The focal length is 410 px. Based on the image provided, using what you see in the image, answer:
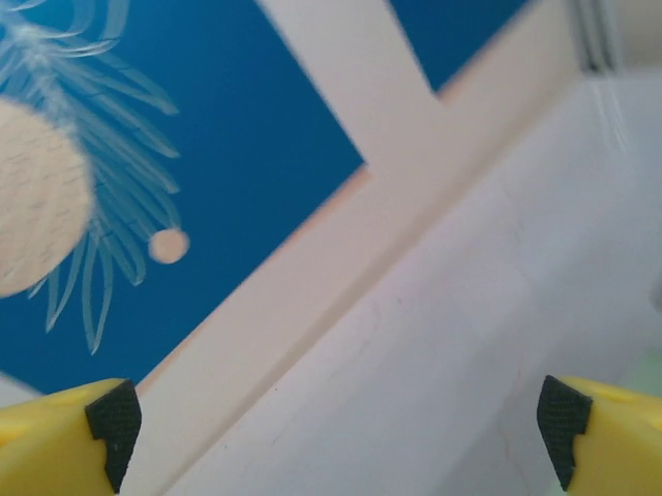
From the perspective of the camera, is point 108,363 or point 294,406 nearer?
point 108,363

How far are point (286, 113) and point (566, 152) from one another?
1.121 feet

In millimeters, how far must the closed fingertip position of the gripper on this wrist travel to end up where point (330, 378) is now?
384

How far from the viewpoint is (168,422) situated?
18.40 inches

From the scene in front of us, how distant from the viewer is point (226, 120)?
1.340ft

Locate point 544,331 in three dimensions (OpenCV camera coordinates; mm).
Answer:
(187, 74, 356)

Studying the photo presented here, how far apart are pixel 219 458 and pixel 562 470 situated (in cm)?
47.3

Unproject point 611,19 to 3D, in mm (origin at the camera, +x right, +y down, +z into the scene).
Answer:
(392, -319, 563)

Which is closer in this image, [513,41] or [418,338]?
[418,338]

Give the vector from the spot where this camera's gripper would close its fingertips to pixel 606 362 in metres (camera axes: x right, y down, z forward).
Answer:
(0.210, 0.054, 0.216)

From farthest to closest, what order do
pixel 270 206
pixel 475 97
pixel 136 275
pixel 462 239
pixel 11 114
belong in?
pixel 475 97, pixel 462 239, pixel 270 206, pixel 136 275, pixel 11 114

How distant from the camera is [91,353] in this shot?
0.410 m

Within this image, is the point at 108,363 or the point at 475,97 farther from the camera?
the point at 475,97

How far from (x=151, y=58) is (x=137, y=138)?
0.073 metres

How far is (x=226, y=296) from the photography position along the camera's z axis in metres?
0.458

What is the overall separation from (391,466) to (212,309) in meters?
0.245

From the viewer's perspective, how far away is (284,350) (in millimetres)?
512

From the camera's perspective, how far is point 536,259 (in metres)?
0.411

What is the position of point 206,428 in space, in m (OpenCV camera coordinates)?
(-0.152, 0.220, 0.492)

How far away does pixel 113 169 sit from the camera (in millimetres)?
375

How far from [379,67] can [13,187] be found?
383 mm

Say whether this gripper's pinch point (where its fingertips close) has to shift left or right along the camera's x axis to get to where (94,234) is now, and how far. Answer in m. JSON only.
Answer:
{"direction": "left", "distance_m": 0.226}

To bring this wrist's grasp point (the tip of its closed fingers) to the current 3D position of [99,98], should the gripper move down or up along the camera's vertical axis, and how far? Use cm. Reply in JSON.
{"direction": "up", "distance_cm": 16.6}

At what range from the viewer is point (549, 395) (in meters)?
0.089

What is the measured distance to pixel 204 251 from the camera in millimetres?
434

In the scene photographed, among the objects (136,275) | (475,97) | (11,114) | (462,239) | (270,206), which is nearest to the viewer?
(11,114)

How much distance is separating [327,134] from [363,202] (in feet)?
0.313
